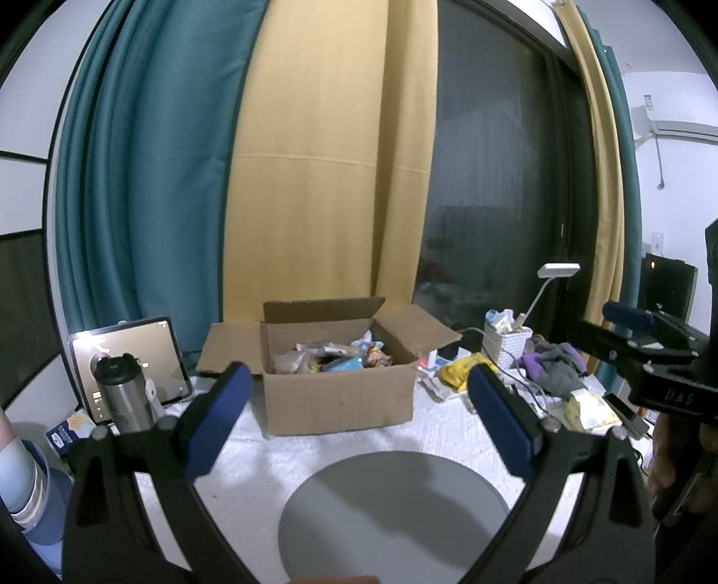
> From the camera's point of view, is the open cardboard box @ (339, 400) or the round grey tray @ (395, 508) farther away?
The open cardboard box is the farther one.
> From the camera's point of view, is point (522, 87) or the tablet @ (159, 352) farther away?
Point (522, 87) is the farther one.
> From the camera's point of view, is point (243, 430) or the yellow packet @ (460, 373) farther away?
The yellow packet @ (460, 373) is the farther one.
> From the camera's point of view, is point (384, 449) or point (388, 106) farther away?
Point (388, 106) is the farther one.
